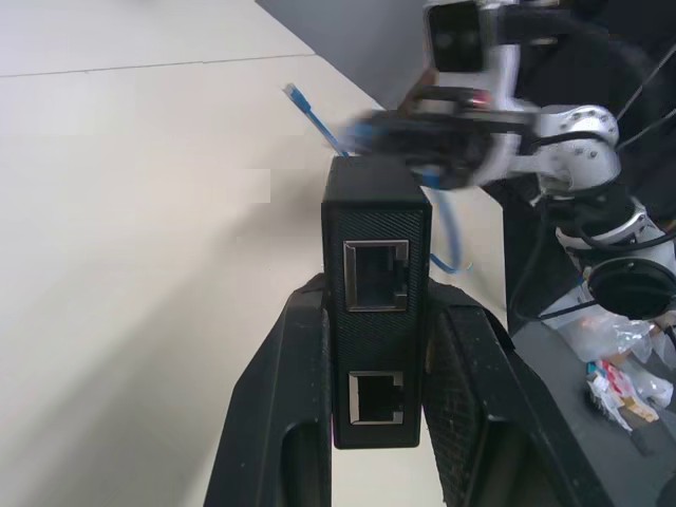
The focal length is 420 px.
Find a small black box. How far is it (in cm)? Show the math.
Location: (376, 211)
Edge pixels: (329, 302), (425, 302)
Size in the image = 425 − 329 = 96 px
Physical size ≈ 1.8 cm
Distance = focal length × physical size ÷ size in the image = 420 × 1.8 ÷ 96 = 7.9 cm
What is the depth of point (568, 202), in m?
0.361
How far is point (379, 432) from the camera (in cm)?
8.7
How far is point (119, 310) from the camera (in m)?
0.197
